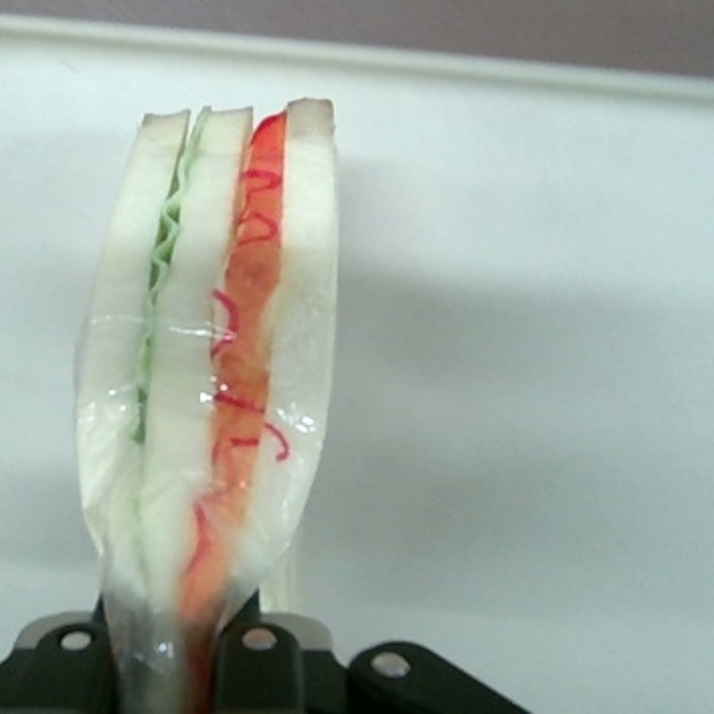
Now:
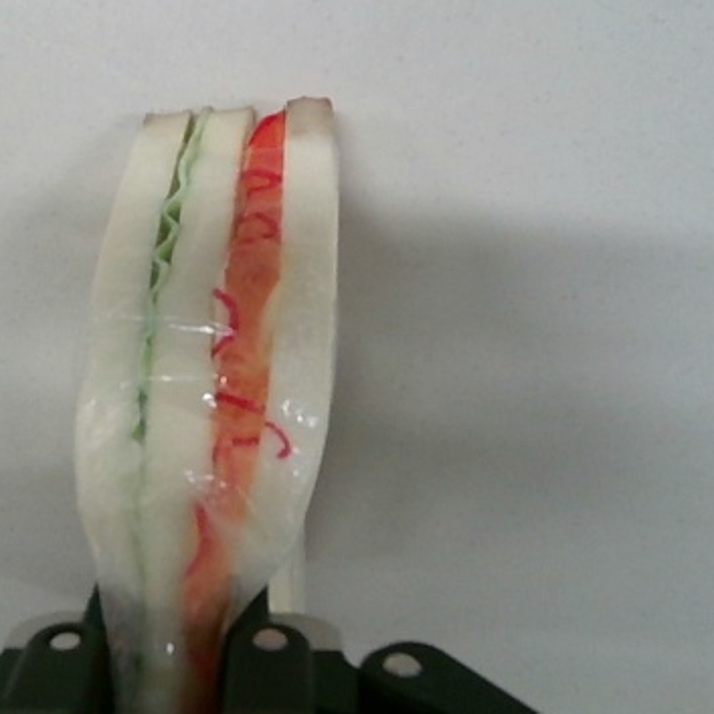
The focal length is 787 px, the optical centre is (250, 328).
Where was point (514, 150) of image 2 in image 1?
[637, 305]
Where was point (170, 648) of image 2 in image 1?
moved
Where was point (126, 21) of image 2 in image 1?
[344, 220]
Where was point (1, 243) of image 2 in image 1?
hidden
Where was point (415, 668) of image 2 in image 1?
on the gripper
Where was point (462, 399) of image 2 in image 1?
[598, 496]
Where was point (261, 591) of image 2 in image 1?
on the gripper
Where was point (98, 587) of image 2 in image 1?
on the gripper
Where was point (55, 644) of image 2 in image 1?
on the gripper
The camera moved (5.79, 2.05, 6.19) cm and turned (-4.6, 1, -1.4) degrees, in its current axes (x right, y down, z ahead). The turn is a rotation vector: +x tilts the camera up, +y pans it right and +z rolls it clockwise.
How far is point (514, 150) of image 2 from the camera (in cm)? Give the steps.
Same point in image 1: (637, 305)
Lens distortion: small
Corrected for the turn = (637, 305) rotated by (4.6, -1, 1.4) degrees = (623, 251)
Disparity in x = 623 - 514 = 109 px
Pixels from centre = 623 - 250 = 373 px
Depth = (focal length × move right - pixels from centre × move ahead) / disparity = (787 × 5.79 - 373 × 6.19) / 109 = (4556.73 - 2308.87) / 109 = 2247.86 / 109 = 20.6 cm
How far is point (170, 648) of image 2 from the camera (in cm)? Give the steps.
Same point in image 1: it moved, so can't triangulate
Depth by eye ≈ 12.0 cm
